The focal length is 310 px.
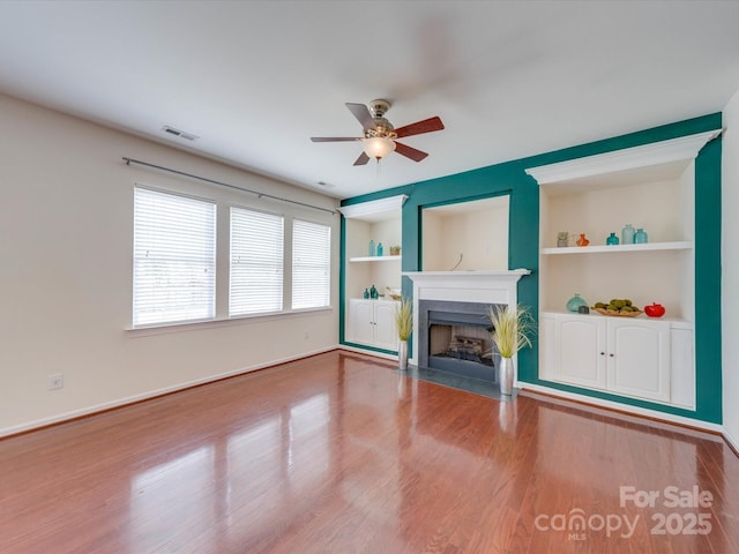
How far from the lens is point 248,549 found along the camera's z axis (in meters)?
1.52

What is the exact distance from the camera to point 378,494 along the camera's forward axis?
1930mm

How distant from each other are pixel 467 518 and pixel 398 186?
14.0 feet

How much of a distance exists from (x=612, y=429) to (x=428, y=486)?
198 cm

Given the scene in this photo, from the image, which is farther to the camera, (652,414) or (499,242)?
(499,242)

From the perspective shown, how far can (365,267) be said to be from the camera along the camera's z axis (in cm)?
610

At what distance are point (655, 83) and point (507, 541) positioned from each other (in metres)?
3.23

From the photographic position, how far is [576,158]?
3395mm

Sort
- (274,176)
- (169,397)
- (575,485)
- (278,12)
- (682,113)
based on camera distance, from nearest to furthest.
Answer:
1. (278,12)
2. (575,485)
3. (682,113)
4. (169,397)
5. (274,176)

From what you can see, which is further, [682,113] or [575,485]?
[682,113]

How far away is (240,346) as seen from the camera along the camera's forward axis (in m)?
4.27

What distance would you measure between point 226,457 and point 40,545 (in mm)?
961

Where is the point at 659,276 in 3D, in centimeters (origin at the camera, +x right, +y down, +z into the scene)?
(318, -1, 343)

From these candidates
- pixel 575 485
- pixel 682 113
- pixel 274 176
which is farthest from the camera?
pixel 274 176

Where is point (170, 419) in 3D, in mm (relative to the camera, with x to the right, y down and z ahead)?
(-1878, 1344, 2953)

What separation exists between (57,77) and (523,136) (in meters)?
4.01

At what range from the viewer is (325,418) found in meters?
2.97

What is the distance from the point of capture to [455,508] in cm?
182

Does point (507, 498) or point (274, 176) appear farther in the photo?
point (274, 176)

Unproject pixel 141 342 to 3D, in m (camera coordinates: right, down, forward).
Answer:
(-2.43, 0.70, 3.34)

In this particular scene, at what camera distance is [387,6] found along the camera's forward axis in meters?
1.70

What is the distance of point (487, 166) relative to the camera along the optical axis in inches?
160

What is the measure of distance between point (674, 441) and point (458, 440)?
5.93ft
